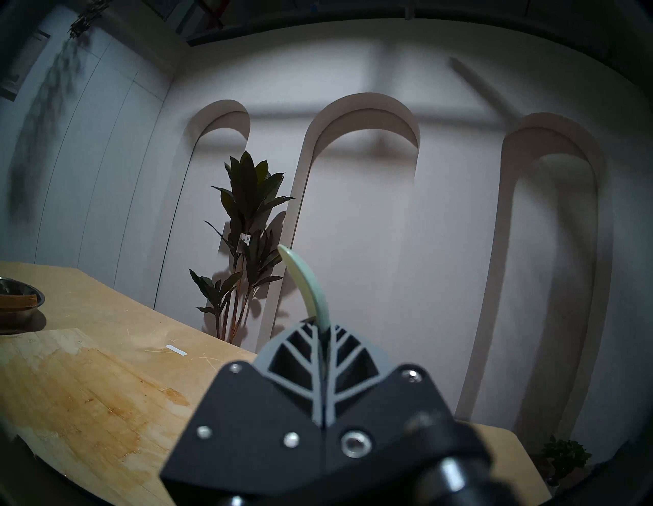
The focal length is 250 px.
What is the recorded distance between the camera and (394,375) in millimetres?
68

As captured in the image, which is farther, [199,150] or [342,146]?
[199,150]

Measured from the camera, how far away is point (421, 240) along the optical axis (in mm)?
1431

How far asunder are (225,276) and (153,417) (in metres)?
1.70

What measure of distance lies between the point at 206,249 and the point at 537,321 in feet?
8.13

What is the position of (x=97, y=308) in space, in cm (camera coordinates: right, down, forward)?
(-46.2, 11.3, 43.8)

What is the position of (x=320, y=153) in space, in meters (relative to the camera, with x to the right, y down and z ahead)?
(-0.024, -0.780, 1.912)

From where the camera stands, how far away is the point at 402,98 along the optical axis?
5.170 ft

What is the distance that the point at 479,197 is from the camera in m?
1.36

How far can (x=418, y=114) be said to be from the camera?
1.53 meters

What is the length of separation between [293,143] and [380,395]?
6.284 ft

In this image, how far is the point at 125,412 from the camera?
0.606 feet

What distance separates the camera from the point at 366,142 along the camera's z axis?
1811 mm

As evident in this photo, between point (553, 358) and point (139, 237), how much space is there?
3.35 m

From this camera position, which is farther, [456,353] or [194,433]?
[456,353]

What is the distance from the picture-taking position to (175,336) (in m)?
0.43

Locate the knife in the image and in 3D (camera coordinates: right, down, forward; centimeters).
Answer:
(307,283), at (-0.7, 1.3, 10.9)

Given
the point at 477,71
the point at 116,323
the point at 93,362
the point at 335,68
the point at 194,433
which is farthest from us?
the point at 335,68
